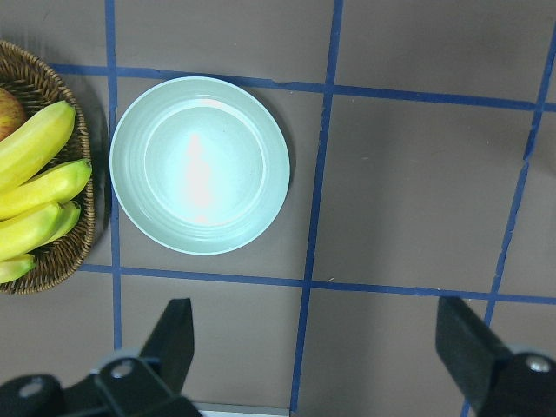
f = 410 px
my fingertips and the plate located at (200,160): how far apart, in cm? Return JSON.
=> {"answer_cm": 33.4}
